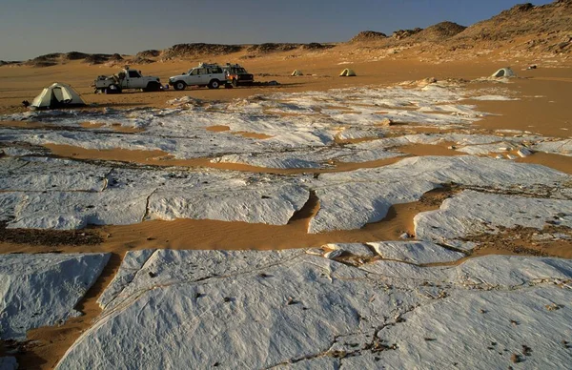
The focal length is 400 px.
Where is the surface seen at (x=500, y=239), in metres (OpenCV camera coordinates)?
(2.64, 0.67, 4.91)

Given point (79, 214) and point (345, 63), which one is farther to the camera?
point (345, 63)

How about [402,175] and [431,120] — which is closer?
[402,175]

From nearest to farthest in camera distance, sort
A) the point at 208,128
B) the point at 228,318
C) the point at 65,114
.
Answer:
the point at 228,318 → the point at 208,128 → the point at 65,114

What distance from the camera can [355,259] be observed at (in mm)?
4277

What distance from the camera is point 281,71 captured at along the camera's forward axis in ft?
135

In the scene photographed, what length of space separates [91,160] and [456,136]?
8.59m

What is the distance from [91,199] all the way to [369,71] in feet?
113

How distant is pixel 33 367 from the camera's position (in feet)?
9.68

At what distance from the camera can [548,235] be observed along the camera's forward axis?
5.04m

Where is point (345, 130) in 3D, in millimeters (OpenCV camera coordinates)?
(1625, -1495, 10914)

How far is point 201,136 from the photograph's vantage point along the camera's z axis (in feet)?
33.7

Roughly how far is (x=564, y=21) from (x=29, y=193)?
144 ft

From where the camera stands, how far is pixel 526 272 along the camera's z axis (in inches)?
159

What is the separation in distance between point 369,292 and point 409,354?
0.80 metres

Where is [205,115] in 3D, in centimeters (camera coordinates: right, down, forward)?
(-270, -231, 1340)

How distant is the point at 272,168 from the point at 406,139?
13.9 ft

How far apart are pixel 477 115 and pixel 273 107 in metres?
7.38

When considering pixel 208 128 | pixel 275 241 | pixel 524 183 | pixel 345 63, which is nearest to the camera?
pixel 275 241

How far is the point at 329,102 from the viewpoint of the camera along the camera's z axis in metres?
17.6

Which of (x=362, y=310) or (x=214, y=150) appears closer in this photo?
(x=362, y=310)

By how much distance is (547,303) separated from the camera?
3551 mm

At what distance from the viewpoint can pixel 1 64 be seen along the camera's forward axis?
64.8m
